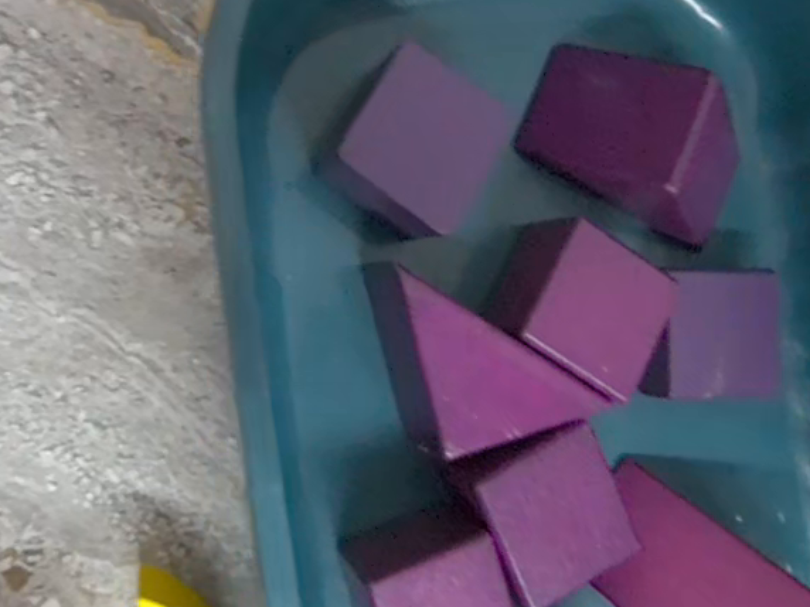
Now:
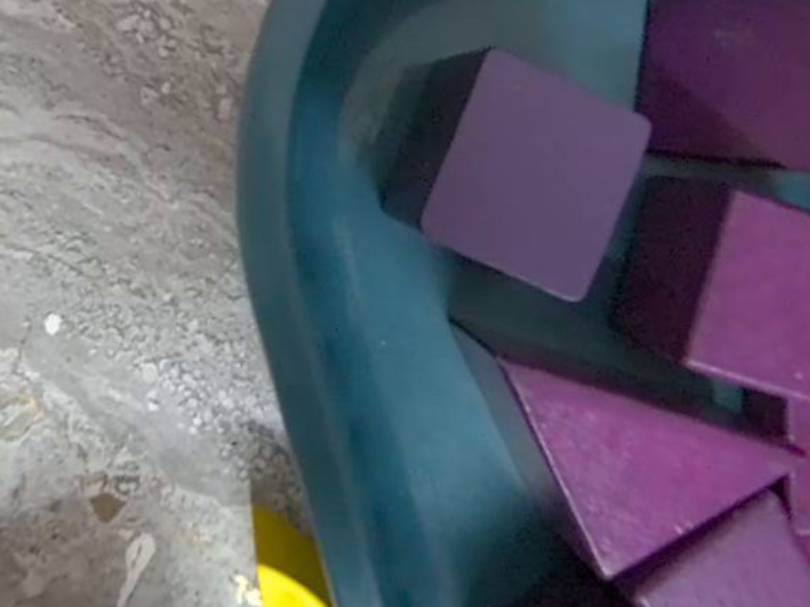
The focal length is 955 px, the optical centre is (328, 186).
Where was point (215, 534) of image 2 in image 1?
[111, 591]
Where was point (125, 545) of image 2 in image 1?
out of view
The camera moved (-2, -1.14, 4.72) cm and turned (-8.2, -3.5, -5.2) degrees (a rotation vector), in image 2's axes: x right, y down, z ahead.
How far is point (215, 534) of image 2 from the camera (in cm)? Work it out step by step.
In image 1: (111, 591)
Lens distortion: small, but non-square pixels can throw off triangulation
Depth by eye ≈ 17.7 cm
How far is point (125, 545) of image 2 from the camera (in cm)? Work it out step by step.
In image 1: out of view, so can't triangulate
Depth by eye ≈ 17.5 cm
